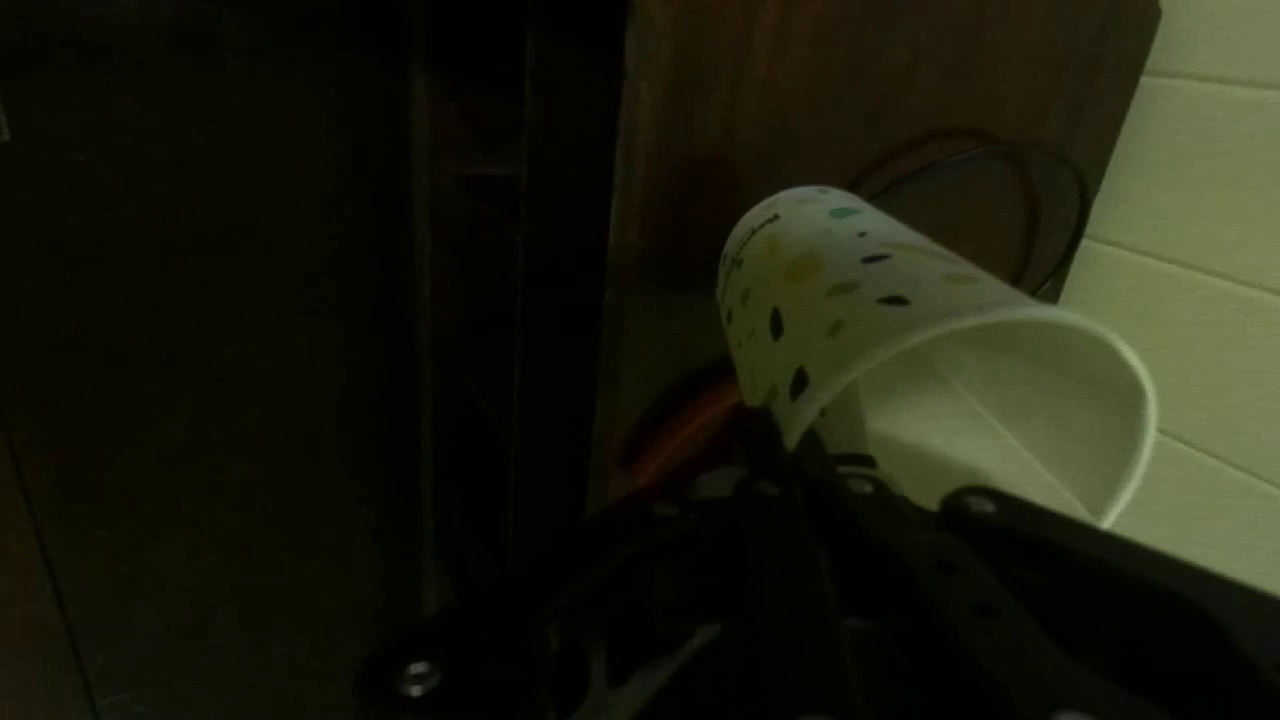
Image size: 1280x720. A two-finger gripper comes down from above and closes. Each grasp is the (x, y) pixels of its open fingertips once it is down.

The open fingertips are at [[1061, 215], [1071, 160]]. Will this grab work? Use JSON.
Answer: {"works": false, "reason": "finger_hits_object"}

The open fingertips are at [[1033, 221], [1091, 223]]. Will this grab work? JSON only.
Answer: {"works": false, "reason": "blocked"}

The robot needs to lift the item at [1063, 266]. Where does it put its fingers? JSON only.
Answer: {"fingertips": [[1038, 201], [1093, 167]]}

